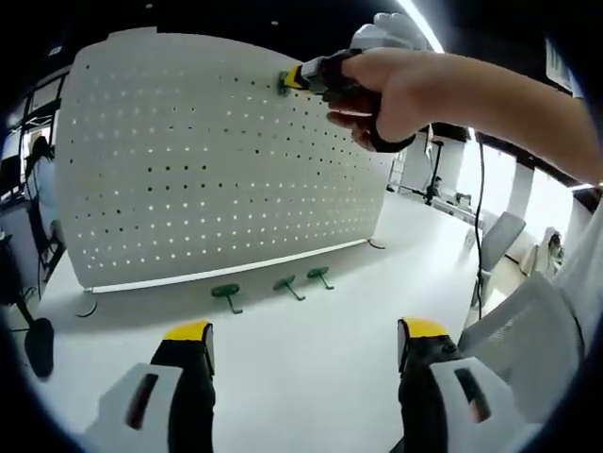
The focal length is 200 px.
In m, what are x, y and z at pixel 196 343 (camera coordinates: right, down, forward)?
(-0.052, 0.054, 0.075)

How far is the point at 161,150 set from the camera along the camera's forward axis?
7.38 inches

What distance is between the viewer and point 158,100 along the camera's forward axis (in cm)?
15.4

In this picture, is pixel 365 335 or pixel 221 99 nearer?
pixel 221 99

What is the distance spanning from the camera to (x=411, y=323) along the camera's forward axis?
9.1 centimetres

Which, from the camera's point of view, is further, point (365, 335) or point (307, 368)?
point (365, 335)

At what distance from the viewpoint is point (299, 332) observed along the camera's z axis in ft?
0.784

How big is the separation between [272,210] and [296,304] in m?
0.157

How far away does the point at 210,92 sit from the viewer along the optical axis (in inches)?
7.50

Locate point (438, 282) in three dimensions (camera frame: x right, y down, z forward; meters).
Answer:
(0.333, 0.128, 0.401)

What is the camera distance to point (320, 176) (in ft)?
1.199

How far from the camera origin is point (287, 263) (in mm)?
390

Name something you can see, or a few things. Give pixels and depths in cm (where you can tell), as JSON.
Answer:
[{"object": "white pegboard", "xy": [217, 160], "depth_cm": 24.1}, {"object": "green hook", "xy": [285, 84], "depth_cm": 23.8}, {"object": "chair", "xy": [500, 241]}]

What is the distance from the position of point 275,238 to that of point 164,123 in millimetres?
265

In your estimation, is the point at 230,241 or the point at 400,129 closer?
the point at 400,129

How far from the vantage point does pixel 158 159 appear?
189 mm

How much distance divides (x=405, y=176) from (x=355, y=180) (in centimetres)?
510.9

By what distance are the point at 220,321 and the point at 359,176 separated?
0.399 meters
